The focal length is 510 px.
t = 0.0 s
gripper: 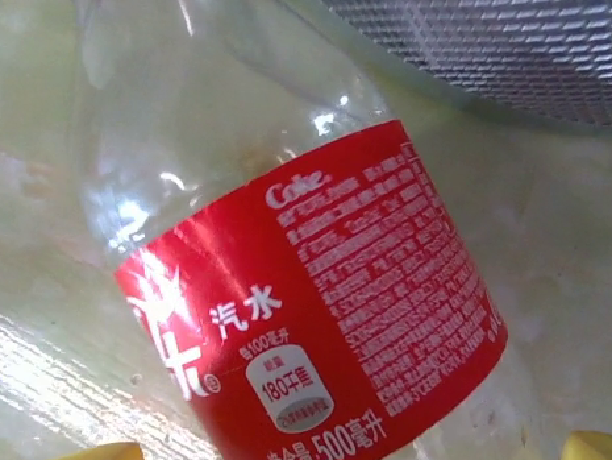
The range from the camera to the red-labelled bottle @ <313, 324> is 8 centimeters.
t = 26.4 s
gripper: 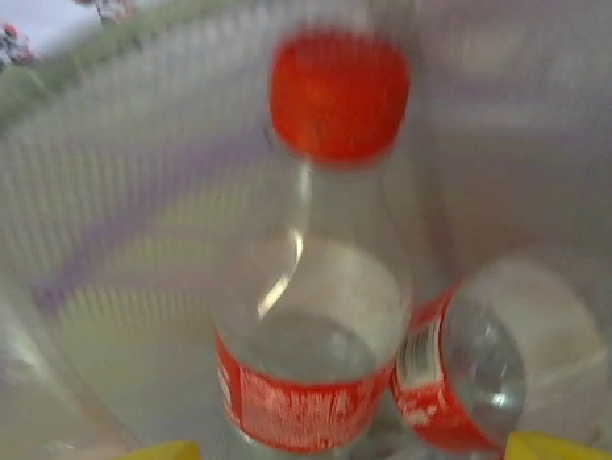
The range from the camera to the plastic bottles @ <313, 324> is 14 centimeters.
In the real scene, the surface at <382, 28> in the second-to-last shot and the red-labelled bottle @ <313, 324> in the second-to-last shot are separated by 7 centimeters, point to point.
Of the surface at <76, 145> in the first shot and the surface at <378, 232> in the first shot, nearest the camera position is the surface at <378, 232> in the first shot.
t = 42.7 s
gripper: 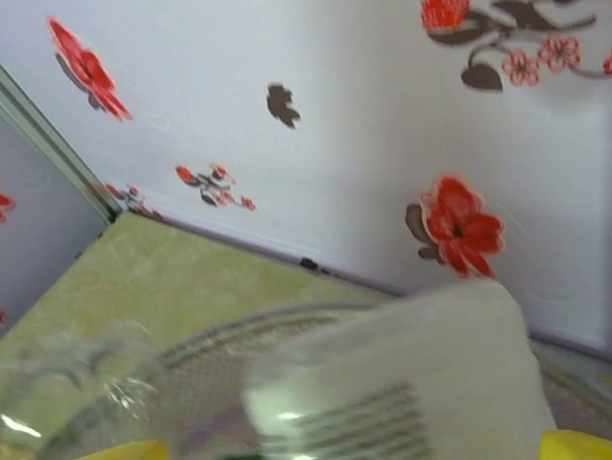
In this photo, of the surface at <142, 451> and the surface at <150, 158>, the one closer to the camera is the surface at <142, 451>.
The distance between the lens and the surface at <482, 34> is 28 centimeters.
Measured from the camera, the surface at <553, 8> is 25 centimeters away.
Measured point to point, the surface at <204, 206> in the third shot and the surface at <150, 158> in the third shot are 9 centimeters apart.
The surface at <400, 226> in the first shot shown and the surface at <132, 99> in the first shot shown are 9 centimeters apart.
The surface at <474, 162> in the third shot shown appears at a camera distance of 35 centimeters.
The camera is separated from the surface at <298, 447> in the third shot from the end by 8 centimeters.
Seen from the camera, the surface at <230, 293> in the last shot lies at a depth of 61 centimeters.
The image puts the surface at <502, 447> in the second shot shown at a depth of 14 centimeters.
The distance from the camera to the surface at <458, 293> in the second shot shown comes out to 16 centimeters.
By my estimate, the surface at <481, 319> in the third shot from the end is 9 centimeters from the camera.
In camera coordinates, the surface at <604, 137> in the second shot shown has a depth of 11 centimeters.
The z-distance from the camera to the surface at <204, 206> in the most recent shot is 66 centimeters.
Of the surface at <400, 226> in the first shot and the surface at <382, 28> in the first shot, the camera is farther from the surface at <382, 28> in the first shot.
